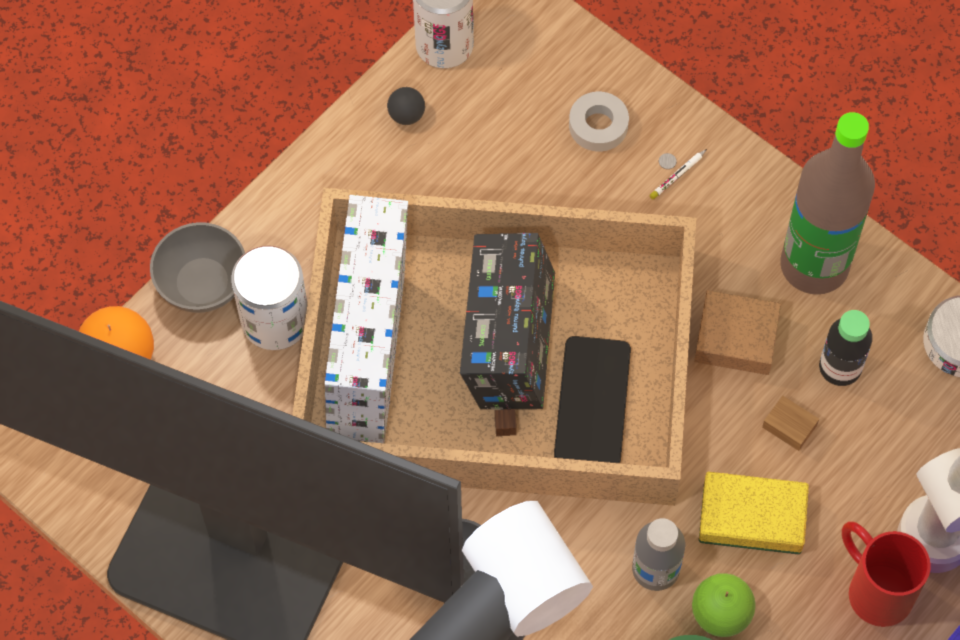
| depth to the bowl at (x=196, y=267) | 2.58 m. |
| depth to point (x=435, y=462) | 2.42 m. |
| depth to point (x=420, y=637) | 2.01 m. |
